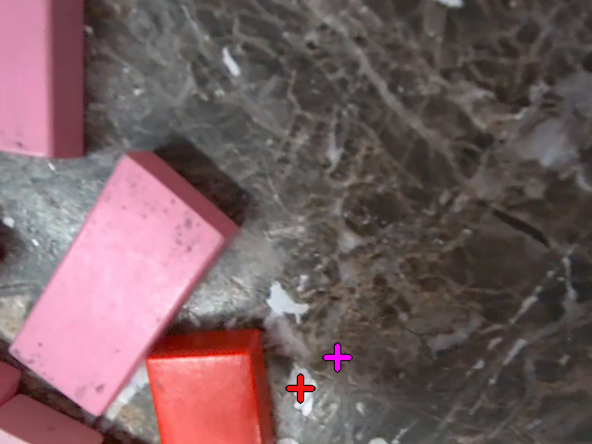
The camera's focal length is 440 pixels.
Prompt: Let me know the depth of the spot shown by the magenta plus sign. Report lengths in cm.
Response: 12.2 centimetres.

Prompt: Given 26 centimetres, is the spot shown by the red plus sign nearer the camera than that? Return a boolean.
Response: True

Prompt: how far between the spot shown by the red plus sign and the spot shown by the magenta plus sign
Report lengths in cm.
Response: 1.4 centimetres.

